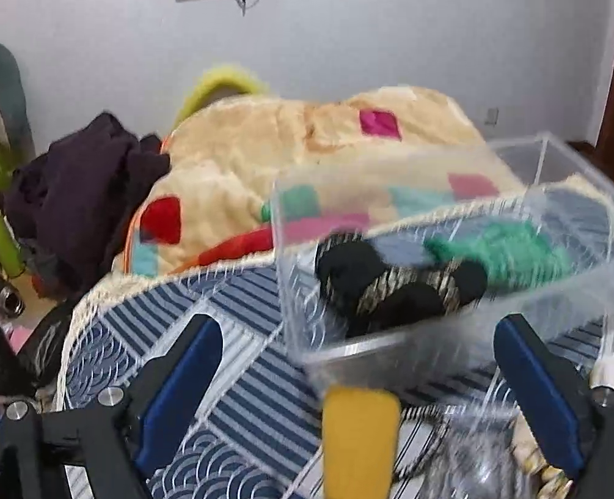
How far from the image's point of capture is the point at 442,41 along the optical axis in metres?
1.354

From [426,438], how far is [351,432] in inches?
2.19

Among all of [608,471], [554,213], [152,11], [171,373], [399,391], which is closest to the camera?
[608,471]

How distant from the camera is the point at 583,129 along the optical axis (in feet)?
5.726

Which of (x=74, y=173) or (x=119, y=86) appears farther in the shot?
(x=119, y=86)

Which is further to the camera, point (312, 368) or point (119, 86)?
point (119, 86)

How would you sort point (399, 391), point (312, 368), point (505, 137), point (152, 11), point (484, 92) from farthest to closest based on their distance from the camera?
point (505, 137)
point (484, 92)
point (152, 11)
point (399, 391)
point (312, 368)

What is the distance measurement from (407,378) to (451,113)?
0.733m

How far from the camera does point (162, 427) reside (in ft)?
0.239

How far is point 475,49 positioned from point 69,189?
1636 millimetres

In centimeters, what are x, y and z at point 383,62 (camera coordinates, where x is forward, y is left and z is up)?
(138.8, -30.0, 77.0)

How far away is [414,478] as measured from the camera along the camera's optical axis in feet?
0.571

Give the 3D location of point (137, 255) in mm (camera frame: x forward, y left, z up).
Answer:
(543, 265, -14)

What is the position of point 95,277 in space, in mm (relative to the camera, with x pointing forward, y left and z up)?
(566, 361, -53)

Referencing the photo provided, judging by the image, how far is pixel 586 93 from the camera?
5.235 feet

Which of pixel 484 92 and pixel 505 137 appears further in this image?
pixel 505 137

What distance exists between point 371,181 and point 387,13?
132.6cm

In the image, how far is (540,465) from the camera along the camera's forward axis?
0.447 feet

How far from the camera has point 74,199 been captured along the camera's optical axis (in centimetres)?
53.5

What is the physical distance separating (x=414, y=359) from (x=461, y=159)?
0.610 feet

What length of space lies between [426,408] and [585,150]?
236.9cm

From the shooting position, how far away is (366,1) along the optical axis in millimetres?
1214

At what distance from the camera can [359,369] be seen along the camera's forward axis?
181 millimetres
